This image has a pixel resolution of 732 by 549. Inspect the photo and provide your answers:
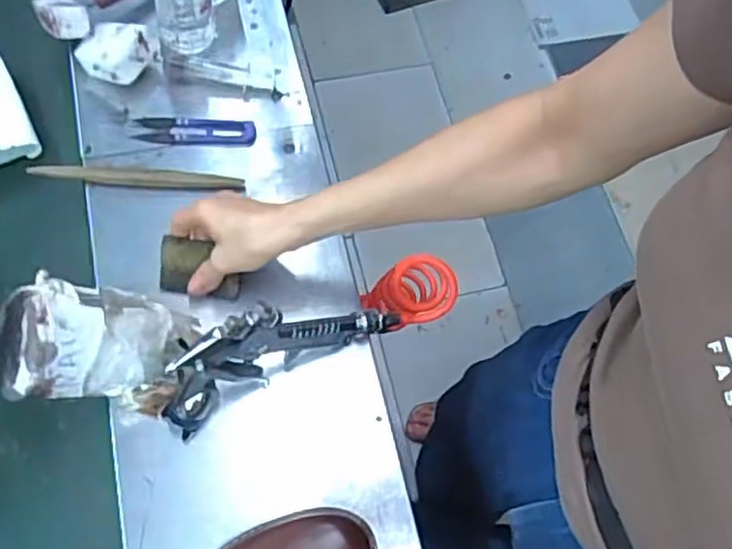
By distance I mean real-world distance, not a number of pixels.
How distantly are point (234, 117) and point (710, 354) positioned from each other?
54.2 centimetres

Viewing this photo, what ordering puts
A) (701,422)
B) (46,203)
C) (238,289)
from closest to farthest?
(701,422) < (238,289) < (46,203)

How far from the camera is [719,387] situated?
26.2 cm

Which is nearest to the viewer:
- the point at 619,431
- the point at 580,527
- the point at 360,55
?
the point at 619,431

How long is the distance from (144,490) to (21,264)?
0.880 feet

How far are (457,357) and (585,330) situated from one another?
101.2 cm

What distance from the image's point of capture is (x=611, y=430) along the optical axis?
1.245 ft

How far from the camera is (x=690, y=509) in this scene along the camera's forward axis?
300 mm

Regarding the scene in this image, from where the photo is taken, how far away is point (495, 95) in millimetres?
1776

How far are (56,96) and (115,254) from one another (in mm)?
206

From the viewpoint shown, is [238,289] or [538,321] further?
[538,321]

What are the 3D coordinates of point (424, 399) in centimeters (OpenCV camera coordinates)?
(12.6, 26.9, 145.6)

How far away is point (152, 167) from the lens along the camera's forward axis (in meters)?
0.65

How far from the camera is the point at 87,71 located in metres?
0.69

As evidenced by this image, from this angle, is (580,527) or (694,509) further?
(580,527)

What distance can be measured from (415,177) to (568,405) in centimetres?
18.8

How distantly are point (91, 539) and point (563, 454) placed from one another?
39.2 cm

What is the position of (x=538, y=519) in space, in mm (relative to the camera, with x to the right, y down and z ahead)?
(113, 160, 442)

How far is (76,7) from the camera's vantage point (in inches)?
26.20

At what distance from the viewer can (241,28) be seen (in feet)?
2.51

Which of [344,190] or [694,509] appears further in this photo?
[344,190]

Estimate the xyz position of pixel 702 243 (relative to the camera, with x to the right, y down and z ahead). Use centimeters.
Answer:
(13.8, -1.3, 27.8)

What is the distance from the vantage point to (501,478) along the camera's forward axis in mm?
534
